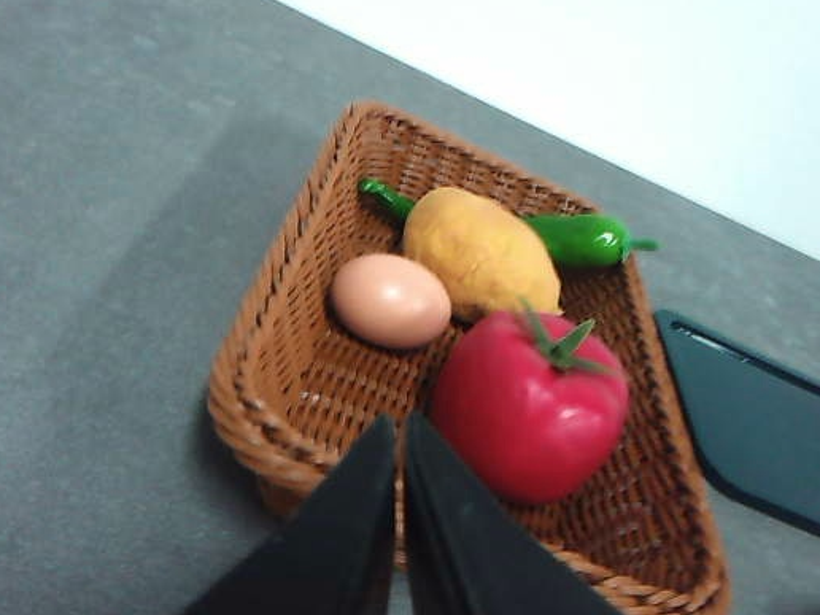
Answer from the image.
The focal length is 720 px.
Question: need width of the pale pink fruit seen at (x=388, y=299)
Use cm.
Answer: 5.9 cm wide.

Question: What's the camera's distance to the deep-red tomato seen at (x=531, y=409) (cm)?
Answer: It's 27.0 cm away.

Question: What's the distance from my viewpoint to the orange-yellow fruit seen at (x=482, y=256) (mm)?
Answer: Somewhere near 364 mm.

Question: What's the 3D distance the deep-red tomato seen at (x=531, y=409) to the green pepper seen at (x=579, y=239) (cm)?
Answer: My estimate is 17.5 cm.

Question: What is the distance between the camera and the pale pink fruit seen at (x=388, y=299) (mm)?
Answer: Around 330 mm.

